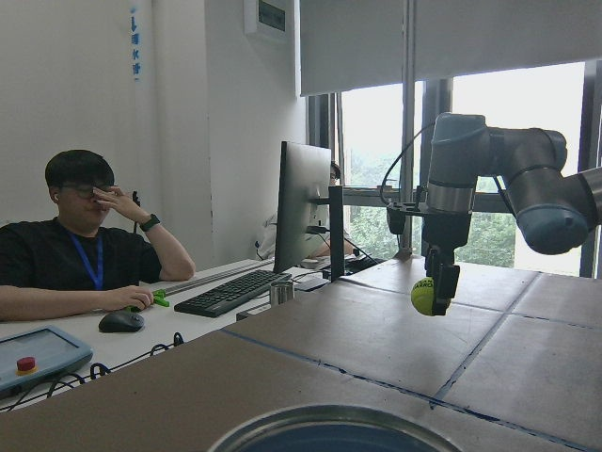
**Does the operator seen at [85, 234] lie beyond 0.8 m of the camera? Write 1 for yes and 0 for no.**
1

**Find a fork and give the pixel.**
I can't find the fork in this picture.

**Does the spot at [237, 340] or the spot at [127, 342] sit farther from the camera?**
The spot at [127, 342] is the farther one.

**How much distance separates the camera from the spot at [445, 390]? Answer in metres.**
Its depth is about 0.572 m.

